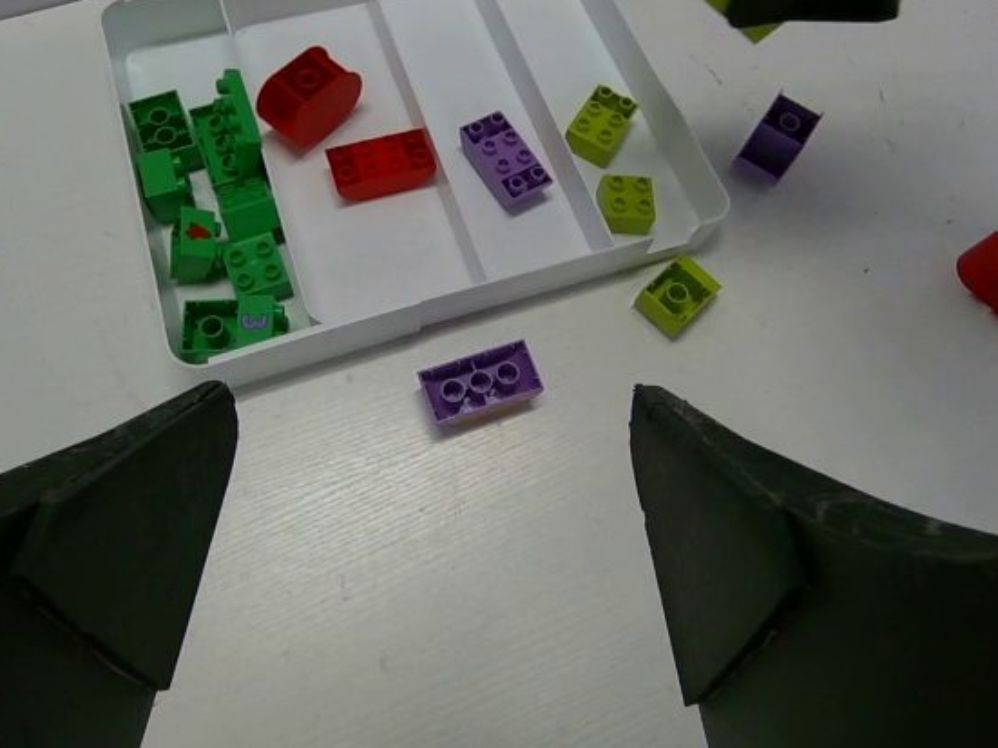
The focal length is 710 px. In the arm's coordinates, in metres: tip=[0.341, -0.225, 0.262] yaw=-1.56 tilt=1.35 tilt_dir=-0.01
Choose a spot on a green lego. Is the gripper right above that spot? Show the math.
Green lego: pixel (672, 299)
Going straight down, the gripper lands at: (405, 563)
Error right in the image: about 0.153 m
Error up in the image: about 0.147 m
Image right, in the arm's axes = (cos(yaw), sin(yaw)) = (cos(-1.56), sin(-1.56)) = (0.011, -1.000)
Image up, in the arm's axes = (-sin(yaw), cos(yaw)) = (1.000, 0.011)
Move = error right * image right + error up * image up = 0.153 * (0.011, -1.000) + 0.147 * (1.000, 0.011) = (0.149, -0.151) m
New position = tip + move = (0.341, -0.225) + (0.149, -0.151) = (0.490, -0.376) m
Length of the move = sqrt(0.149^2 + (-0.151)^2) = 0.212 m
Lined up (within 0.02 m)? 0.212 >= 0.02, so no
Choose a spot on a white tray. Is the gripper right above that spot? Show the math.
White tray: pixel (455, 37)
Going straight down, the gripper lands at: (405, 563)
Error right in the image: about 0.023 m
Error up in the image: about 0.362 m
Image right, in the arm's axes = (cos(yaw), sin(yaw)) = (cos(-1.56), sin(-1.56)) = (0.011, -1.000)
Image up, in the arm's axes = (-sin(yaw), cos(yaw)) = (1.000, 0.011)
Move = error right * image right + error up * image up = 0.023 * (0.011, -1.000) + 0.362 * (1.000, 0.011) = (0.362, -0.019) m
New position = tip + move = (0.341, -0.225) + (0.362, -0.019) = (0.703, -0.244) m
Length of the move = sqrt(0.362^2 + (-0.019)^2) = 0.362 m
Lined up (within 0.02 m)? 0.362 >= 0.02, so no
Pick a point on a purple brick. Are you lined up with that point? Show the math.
Purple brick: pixel (495, 149)
Going straight down, the gripper lands at: (405, 563)
Error right in the image: about 0.047 m
Error up in the image: about 0.246 m
Image right, in the arm's axes = (cos(yaw), sin(yaw)) = (cos(-1.56), sin(-1.56)) = (0.011, -1.000)
Image up, in the arm's axes = (-sin(yaw), cos(yaw)) = (1.000, 0.011)
Move = error right * image right + error up * image up = 0.047 * (0.011, -1.000) + 0.246 * (1.000, 0.011) = (0.247, -0.044) m
New position = tip + move = (0.341, -0.225) + (0.247, -0.044) = (0.588, -0.269) m
Length of the move = sqrt(0.247^2 + (-0.044)^2) = 0.251 m
Lined up (within 0.02 m)? 0.251 >= 0.02, so no
